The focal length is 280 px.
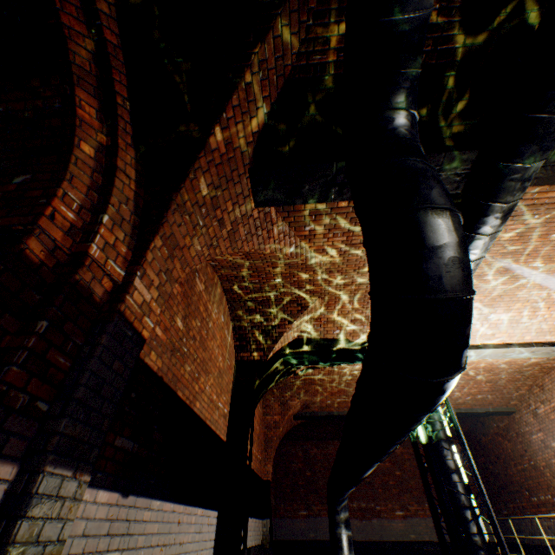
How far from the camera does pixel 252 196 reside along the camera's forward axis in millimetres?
3666

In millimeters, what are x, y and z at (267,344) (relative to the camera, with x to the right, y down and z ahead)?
(-234, 1577, 6512)

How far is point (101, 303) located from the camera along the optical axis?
2.11 meters

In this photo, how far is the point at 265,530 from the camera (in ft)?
28.5

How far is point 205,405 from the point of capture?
4473mm

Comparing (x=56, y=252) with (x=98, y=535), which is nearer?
(x=56, y=252)

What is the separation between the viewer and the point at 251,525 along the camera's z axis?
7234 millimetres

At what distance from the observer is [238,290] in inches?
231

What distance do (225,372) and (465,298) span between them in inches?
197

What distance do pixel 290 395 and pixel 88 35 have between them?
1015cm

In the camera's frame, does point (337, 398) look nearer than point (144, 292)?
No

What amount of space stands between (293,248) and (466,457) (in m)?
4.97

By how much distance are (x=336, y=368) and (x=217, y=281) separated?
197 inches

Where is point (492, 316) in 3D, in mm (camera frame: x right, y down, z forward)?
(4873, 896, 6301)

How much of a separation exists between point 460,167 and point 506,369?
8.41 metres

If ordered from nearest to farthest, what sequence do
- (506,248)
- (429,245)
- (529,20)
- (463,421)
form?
(429,245) → (529,20) → (506,248) → (463,421)

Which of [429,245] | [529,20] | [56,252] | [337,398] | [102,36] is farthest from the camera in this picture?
[337,398]

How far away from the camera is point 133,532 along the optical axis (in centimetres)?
248

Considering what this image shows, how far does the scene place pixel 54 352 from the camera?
168cm

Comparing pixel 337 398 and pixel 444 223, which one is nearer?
pixel 444 223

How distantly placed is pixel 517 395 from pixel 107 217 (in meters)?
13.4

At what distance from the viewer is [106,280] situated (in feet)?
7.14

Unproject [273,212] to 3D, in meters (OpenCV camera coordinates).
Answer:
(-0.06, -0.95, 4.04)
